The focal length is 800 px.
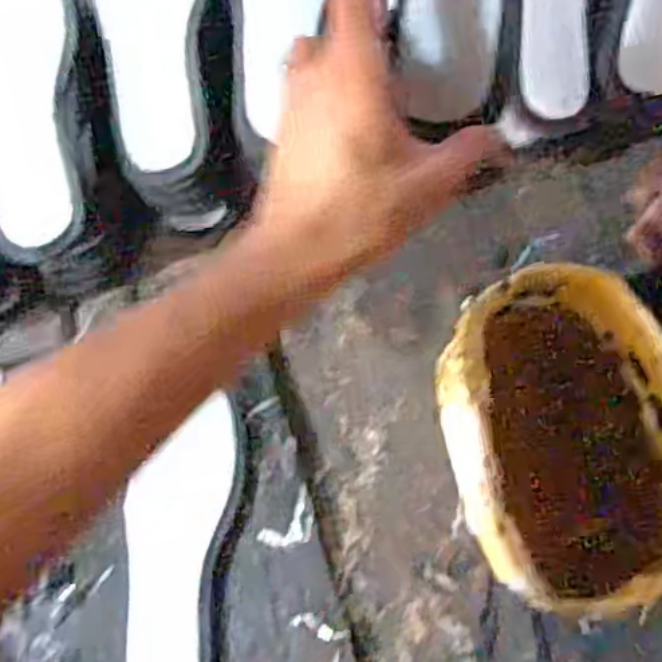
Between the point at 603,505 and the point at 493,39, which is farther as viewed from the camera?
the point at 603,505

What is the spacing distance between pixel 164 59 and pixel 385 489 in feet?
1.13

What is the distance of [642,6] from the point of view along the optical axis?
571mm

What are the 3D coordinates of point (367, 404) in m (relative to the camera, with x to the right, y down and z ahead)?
(0.027, 0.056, 0.611)

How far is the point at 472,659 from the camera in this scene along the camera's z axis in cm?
56.1

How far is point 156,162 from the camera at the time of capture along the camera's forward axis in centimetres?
55.1

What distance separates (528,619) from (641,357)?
203 mm

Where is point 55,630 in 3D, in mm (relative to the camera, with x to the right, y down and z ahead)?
(-192, 209, 552)

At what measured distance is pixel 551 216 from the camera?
0.61 metres

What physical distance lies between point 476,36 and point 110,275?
30.8cm

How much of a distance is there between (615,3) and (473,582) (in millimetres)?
420

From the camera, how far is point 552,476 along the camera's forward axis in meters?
0.58

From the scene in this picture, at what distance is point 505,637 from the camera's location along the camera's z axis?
564 mm

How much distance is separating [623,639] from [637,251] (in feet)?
0.89

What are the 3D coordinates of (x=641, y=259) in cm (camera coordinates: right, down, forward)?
(22.2, -5.1, 58.4)

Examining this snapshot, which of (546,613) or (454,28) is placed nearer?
(454,28)

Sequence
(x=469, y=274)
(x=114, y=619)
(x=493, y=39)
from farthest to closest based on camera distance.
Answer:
(x=469, y=274)
(x=114, y=619)
(x=493, y=39)

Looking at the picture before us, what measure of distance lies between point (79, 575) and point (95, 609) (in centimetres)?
2.6

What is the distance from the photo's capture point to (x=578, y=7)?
575 mm

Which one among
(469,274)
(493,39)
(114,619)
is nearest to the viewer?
(493,39)

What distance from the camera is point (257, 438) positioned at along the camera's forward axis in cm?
58.1

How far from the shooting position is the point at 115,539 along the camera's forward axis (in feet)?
1.82
